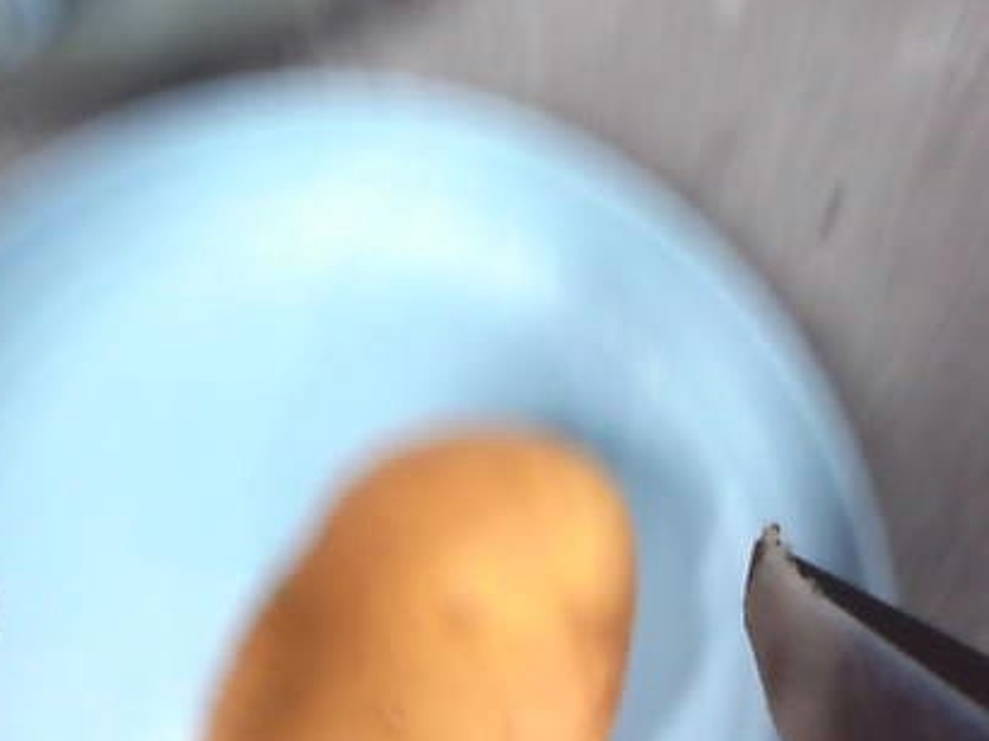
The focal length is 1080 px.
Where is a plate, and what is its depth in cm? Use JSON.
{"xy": [252, 283], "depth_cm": 22.6}
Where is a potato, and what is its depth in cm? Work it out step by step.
Position in the image: (418, 698)
Opposite edges: (223, 686), (621, 686)
Size in the image = 621 − 223 = 398 px
Real size ≈ 5.8 cm
Distance = focal length × real size ÷ size in the image = 1080 × 5.8 ÷ 398 = 15.7 cm
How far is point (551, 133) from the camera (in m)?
0.232
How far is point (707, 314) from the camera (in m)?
0.200
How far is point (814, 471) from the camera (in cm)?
19.0
